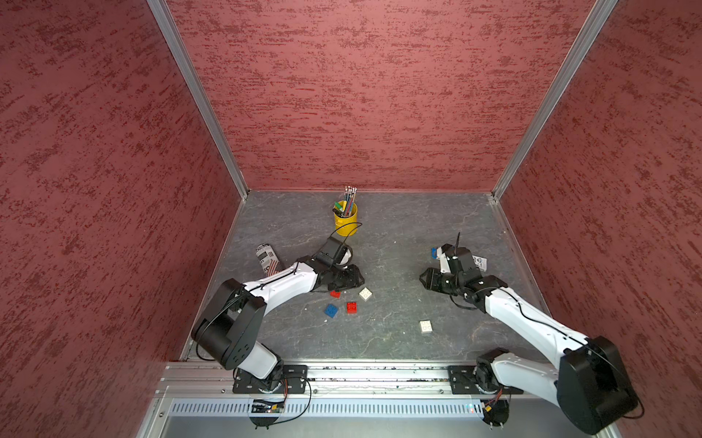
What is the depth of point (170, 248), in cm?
78.2
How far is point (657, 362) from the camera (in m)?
0.60
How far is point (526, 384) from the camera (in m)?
0.55
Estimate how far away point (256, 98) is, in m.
0.92
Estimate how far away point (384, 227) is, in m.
1.11
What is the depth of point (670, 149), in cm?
57.7
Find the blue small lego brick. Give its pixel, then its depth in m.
(331, 310), 0.873 m
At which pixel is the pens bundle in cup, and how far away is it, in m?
(343, 209), 1.018 m
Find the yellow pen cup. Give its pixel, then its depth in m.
(346, 227), 1.021 m
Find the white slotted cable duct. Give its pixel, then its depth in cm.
(223, 408), 71.6 cm
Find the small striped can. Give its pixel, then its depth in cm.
(269, 261), 96.2 cm
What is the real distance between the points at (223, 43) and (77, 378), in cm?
89.6
